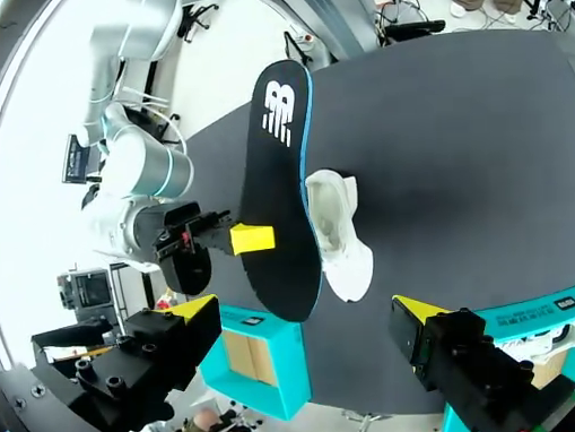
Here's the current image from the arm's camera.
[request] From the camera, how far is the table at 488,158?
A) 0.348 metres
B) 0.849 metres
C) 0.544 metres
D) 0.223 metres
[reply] A
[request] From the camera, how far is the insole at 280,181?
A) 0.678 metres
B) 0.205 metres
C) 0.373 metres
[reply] B
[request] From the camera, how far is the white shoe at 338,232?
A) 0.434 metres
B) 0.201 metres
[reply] A
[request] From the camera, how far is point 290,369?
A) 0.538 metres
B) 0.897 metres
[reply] A
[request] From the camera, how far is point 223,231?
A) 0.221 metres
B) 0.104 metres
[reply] A
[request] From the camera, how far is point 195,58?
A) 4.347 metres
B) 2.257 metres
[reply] B
